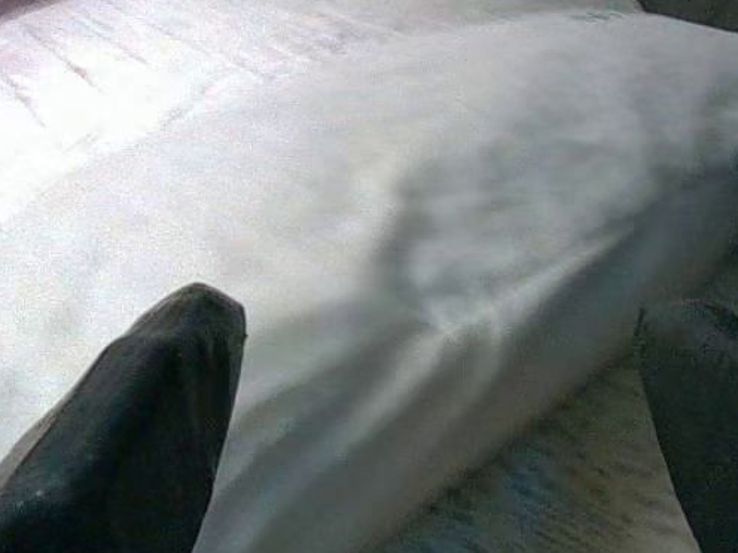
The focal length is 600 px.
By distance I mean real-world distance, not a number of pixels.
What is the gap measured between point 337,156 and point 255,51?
0.778m

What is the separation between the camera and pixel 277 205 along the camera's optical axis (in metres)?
0.249

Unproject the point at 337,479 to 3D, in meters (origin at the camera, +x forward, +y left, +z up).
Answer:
(0.198, 0.010, -0.067)

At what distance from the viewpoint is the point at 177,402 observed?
0.074 metres

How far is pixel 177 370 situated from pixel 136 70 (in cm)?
96.8

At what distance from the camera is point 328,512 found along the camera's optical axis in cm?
20.0

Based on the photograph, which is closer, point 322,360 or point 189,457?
point 189,457

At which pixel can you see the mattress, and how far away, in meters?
(588,538), 0.272 meters

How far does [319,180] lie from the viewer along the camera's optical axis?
262 mm

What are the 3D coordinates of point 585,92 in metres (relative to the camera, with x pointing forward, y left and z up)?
(0.323, -0.117, 0.099)

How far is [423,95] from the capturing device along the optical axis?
312 mm

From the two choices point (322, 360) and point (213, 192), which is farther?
point (213, 192)

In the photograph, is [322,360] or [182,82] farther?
[182,82]

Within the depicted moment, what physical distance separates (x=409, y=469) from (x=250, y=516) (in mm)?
63

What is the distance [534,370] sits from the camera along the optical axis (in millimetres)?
256

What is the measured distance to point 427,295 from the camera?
229 millimetres

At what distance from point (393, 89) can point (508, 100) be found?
6.0 cm

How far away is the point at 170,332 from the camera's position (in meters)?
0.080
